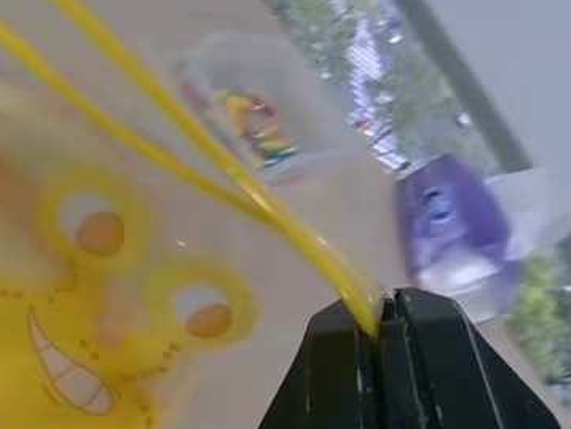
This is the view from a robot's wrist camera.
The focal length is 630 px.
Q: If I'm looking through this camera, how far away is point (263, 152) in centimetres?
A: 42 cm
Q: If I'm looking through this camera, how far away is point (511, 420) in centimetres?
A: 6 cm
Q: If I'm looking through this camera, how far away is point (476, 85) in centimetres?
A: 69 cm
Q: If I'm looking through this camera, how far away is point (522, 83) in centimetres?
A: 66 cm
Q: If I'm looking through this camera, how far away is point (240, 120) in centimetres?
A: 42 cm
